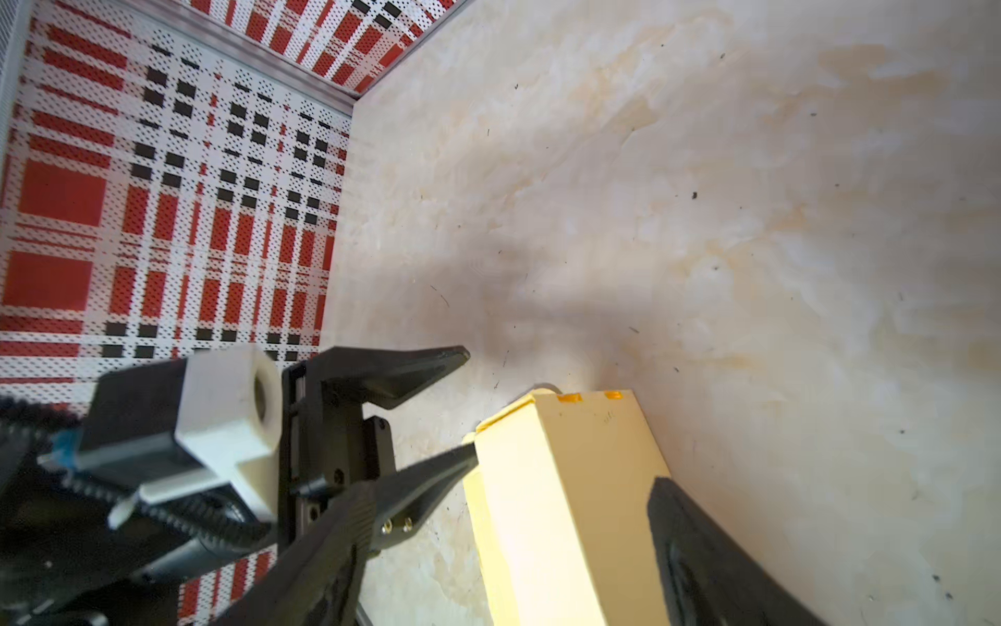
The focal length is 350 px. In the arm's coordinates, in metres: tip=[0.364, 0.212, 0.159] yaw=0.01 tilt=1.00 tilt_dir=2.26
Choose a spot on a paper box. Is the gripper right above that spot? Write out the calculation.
Paper box: pixel (569, 488)
Spot straight below the gripper: (688, 450)
Error right in the picture ≈ -0.014 m
Error up in the picture ≈ -0.005 m
Picture right, in the arm's axes = (cos(yaw), sin(yaw)) = (cos(0.01), sin(0.01)) = (1.000, 0.010)
Picture up, in the arm's axes = (-sin(yaw), cos(yaw)) = (-0.010, 1.000)
Move = error right × picture right + error up × picture up = -0.014 × (1.000, 0.010) + (-0.005) × (-0.010, 1.000) = (-0.014, -0.005) m
New position = tip + move = (0.364, 0.212) + (-0.014, -0.005) = (0.350, 0.207) m
Length of the move = √((-0.014)² + (-0.005)²) = 0.015 m
Lined up (within 0.02 m)? 0.015 < 0.02, so yes
